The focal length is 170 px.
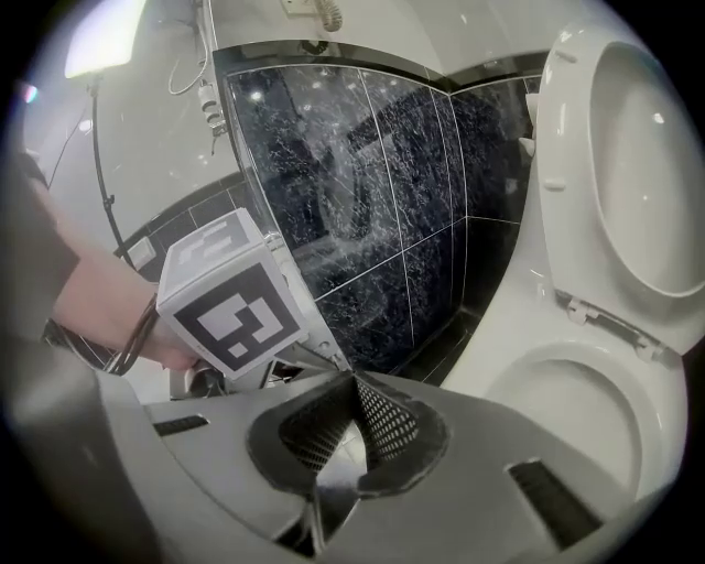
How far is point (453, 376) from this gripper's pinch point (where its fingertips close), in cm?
14.2

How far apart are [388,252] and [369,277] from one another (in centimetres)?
6.8

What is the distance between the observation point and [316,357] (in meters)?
0.17

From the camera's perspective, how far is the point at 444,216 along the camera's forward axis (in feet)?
1.37

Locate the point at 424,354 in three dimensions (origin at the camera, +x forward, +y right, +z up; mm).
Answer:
(583, 273, -266)

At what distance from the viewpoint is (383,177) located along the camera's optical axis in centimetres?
28.5

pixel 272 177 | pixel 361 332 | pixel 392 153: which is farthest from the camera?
pixel 361 332

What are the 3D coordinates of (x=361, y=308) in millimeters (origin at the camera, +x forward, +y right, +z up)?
(368, 19, -54)

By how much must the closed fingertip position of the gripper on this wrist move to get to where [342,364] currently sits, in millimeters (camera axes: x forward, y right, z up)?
(101, -8, -52)

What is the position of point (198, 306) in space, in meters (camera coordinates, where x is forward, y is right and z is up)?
(0.062, -0.073, -0.010)

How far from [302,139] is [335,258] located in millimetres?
201

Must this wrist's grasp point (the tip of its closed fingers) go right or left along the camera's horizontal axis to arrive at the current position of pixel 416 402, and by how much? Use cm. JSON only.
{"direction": "right", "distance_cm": 3.5}

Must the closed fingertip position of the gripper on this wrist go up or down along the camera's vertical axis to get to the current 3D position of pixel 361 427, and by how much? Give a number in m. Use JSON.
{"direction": "down", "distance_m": 0.041}

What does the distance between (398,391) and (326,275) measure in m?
0.24

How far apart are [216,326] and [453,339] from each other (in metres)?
0.73

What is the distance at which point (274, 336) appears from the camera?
93mm

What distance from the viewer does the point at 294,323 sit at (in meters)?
0.10

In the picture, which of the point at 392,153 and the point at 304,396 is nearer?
the point at 304,396

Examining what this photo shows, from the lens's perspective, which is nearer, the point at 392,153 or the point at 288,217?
the point at 288,217

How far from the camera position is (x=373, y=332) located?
1.371ft

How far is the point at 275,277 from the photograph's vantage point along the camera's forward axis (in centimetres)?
8.1

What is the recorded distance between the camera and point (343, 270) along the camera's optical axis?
31.1 centimetres

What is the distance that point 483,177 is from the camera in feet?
1.23

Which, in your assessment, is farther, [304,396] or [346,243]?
[346,243]

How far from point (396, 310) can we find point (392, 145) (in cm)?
38.2

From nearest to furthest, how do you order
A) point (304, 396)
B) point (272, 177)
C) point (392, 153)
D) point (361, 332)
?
point (304, 396)
point (272, 177)
point (392, 153)
point (361, 332)

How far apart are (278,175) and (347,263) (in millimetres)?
187
